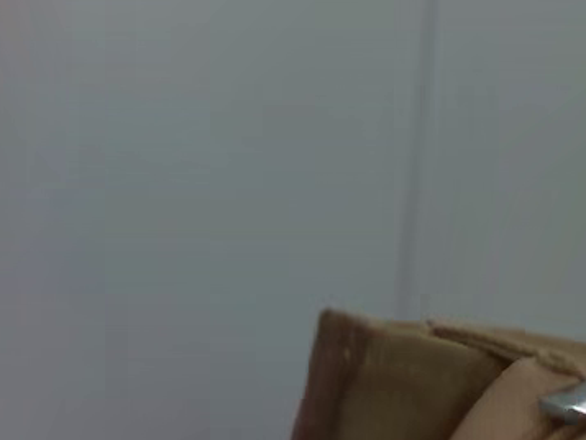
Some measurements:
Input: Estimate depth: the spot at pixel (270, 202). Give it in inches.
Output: 20.8
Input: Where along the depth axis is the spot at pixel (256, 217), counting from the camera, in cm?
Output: 52.4
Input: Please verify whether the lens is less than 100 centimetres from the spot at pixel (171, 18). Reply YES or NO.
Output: YES
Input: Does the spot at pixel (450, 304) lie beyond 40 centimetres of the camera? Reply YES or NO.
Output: YES
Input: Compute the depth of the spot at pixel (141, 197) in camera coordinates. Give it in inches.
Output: 18.8
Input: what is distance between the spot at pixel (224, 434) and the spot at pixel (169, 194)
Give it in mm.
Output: 128
